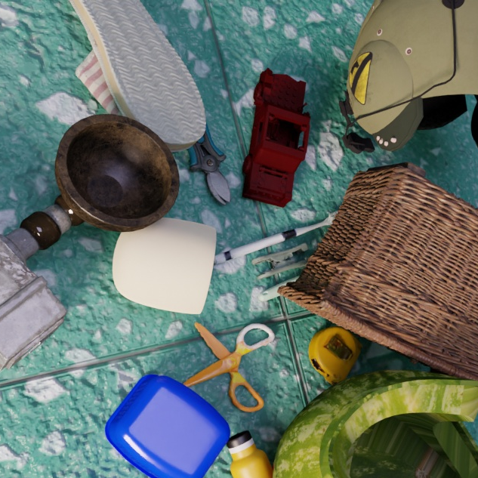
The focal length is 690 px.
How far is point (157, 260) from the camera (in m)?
0.704
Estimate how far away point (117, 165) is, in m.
0.671
